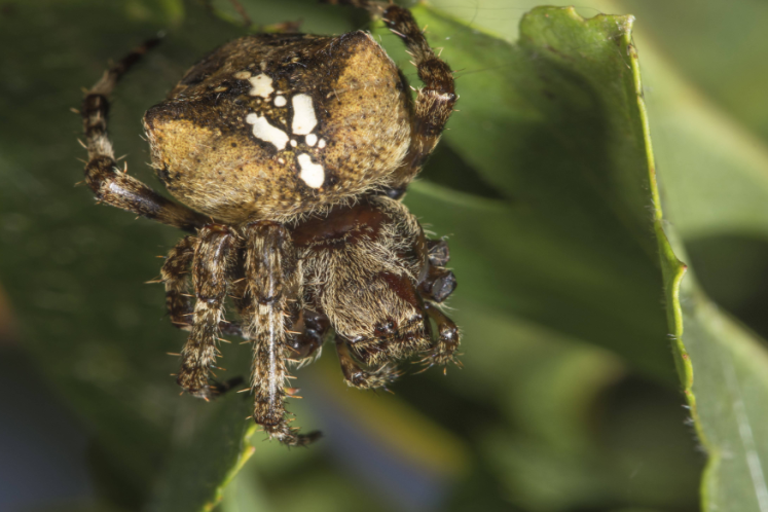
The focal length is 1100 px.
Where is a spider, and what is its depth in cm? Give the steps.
Position in the image: (292, 206)
Edge pixels: (266, 35), (318, 436)
Size in the image = √((318 - 266)² + (436 - 35)²) = 404 px
Physical size ≈ 1.7 cm
Distance = focal length × physical size / size in the image = 1100 × 1.7 / 404 = 4.6 cm
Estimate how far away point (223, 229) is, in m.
0.047
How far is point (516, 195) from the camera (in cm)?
4.5
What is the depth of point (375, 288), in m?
0.048
